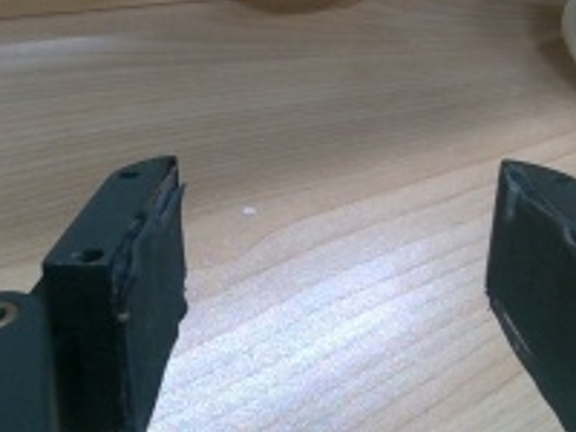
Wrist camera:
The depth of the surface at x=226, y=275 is 7.2 in.
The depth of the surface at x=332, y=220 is 8.2 in.
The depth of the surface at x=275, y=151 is 8.7 in.
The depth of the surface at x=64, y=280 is 3.0 in.
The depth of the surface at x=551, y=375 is 3.6 in.
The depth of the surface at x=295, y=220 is 8.0 in.
